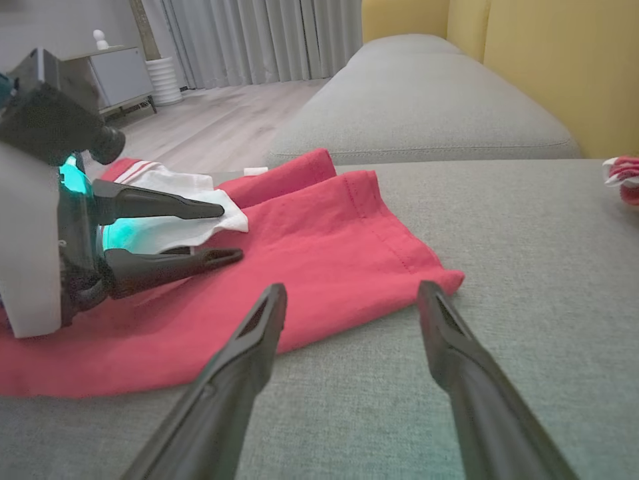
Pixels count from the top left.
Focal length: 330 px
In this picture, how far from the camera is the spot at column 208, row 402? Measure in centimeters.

6.5

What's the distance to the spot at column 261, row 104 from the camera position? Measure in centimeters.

264.3

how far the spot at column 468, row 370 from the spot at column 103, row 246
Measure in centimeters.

22.4

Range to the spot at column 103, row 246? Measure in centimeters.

21.4

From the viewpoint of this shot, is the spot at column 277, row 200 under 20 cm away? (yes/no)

no

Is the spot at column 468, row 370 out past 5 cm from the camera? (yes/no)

yes

